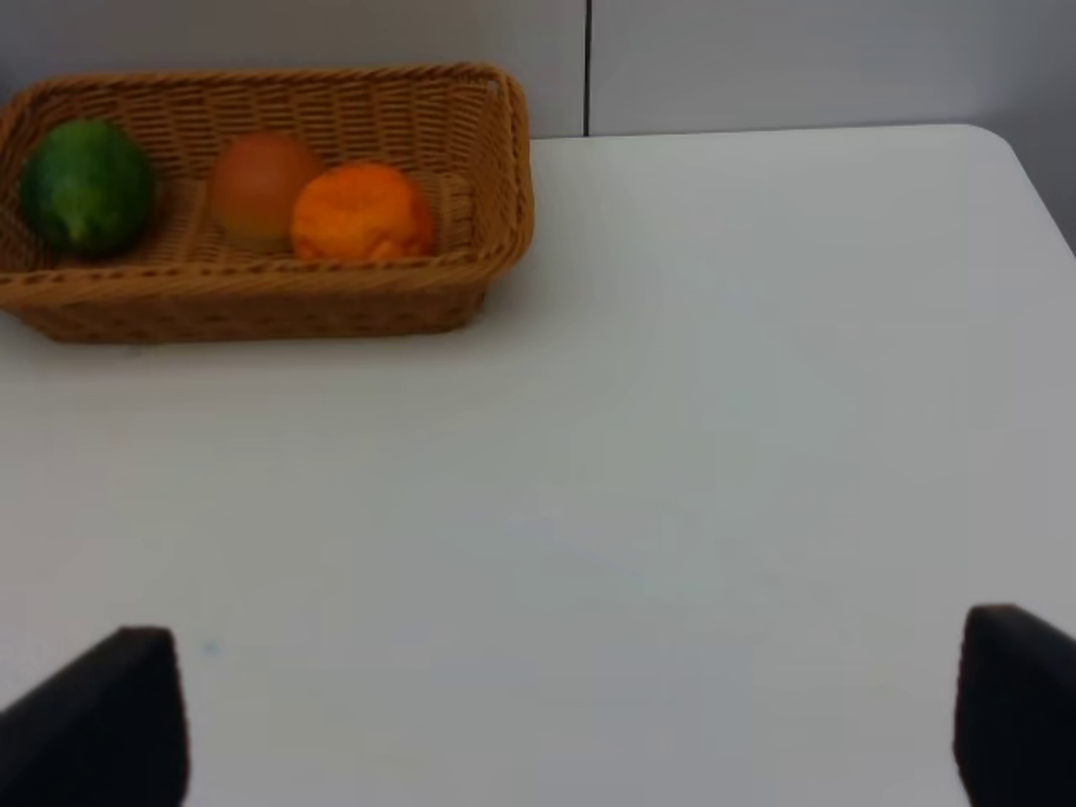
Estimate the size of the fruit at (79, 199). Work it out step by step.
True size: about 7.1 cm
Edges: (41, 238), (135, 144)
Size in pixels = sqrt((135 - 41)^2 + (238 - 144)^2) = 133 px
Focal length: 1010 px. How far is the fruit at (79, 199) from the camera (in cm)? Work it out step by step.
Distance from the camera = focal length * true size / size in pixels = 1010 * 7.1 / 133 = 53.9 cm
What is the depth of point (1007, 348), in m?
0.53
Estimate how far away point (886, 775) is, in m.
0.38
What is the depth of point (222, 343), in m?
0.55
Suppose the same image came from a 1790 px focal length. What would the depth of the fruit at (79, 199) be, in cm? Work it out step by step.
Distance from the camera = focal length * true size / size in pixels = 1790 * 7.1 / 133 = 95.6 cm
